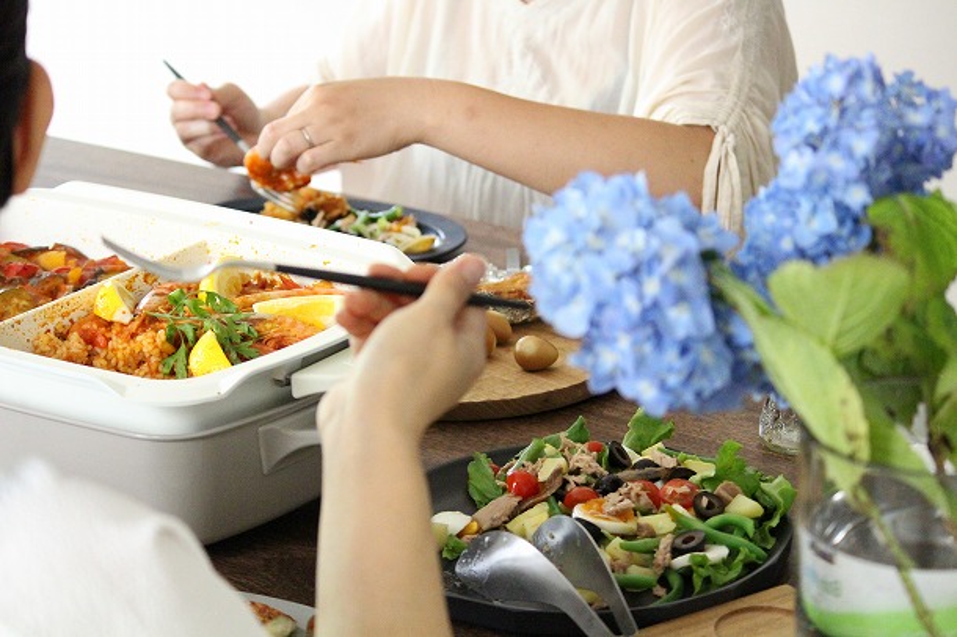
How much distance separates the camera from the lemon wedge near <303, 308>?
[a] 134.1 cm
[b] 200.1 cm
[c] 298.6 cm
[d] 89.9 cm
[a]

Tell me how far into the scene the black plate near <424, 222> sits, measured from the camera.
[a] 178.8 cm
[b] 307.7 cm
[a]

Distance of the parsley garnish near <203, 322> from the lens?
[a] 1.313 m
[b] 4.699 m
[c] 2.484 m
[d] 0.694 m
[a]

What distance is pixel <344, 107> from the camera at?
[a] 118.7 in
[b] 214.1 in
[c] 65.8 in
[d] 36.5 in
[c]

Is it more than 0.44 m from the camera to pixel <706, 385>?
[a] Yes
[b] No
[a]

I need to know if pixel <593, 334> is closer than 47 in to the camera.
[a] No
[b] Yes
[b]

